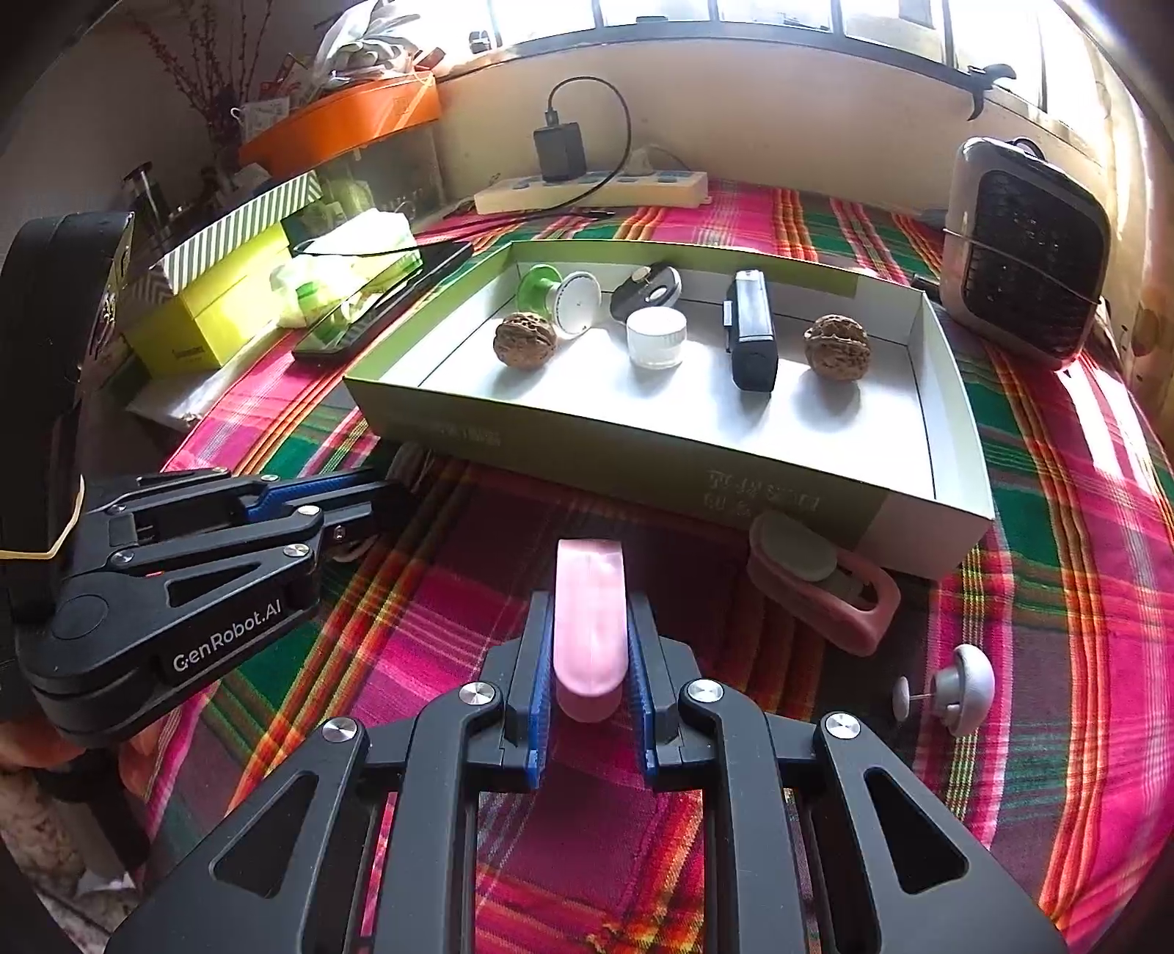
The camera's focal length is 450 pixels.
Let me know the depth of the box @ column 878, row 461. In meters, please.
About 0.14 meters.

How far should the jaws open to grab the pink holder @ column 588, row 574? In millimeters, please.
About 17 millimeters.

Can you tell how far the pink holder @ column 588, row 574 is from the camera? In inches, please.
About 4 inches.

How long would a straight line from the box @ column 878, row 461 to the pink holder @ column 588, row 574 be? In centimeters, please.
About 12 centimeters.

